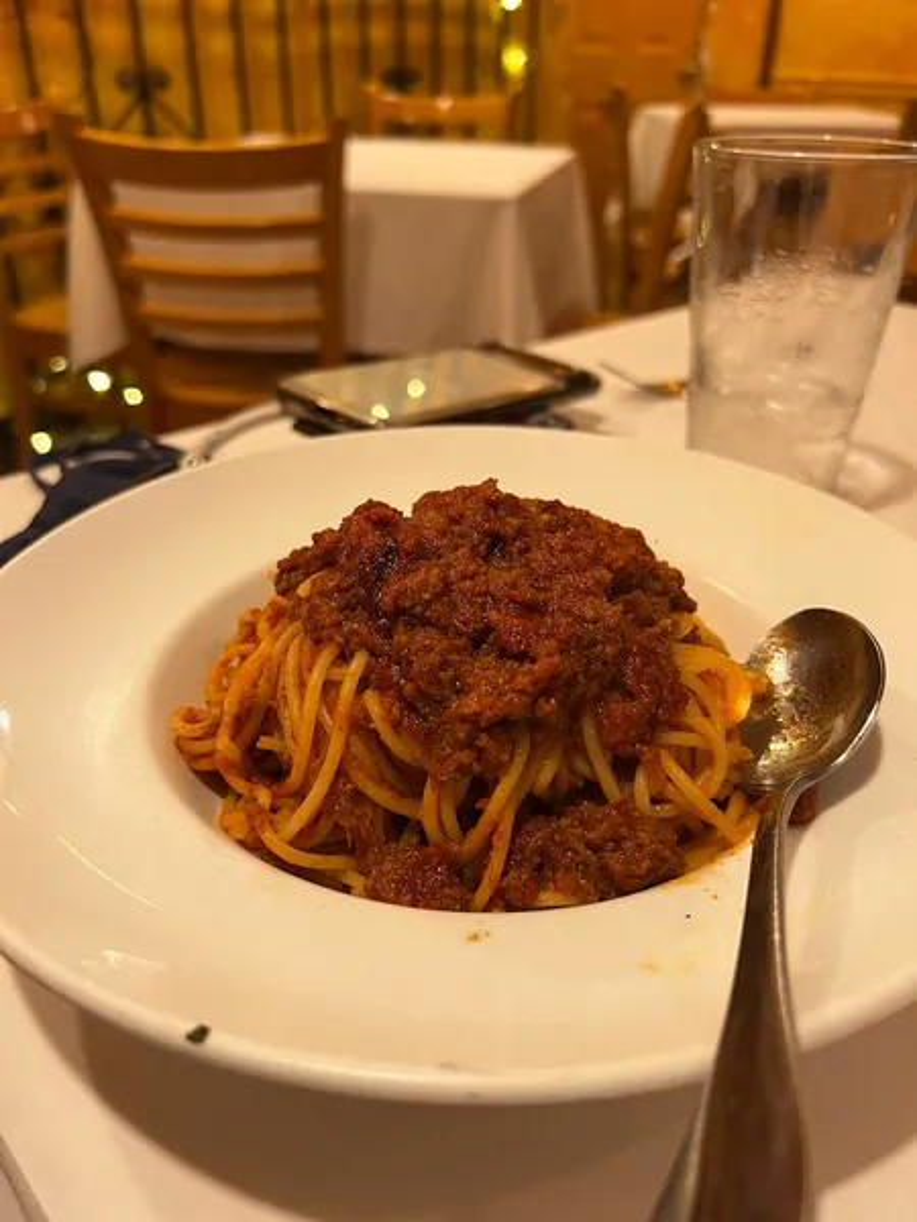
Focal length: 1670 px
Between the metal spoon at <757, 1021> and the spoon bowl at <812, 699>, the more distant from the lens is the spoon bowl.
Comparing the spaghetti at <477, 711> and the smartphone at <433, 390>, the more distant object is the smartphone.
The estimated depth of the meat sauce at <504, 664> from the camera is 0.470 meters.
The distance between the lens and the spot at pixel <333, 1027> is 0.370 meters.
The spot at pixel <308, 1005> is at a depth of 0.376 meters.
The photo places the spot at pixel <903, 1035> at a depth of 0.418 meters.
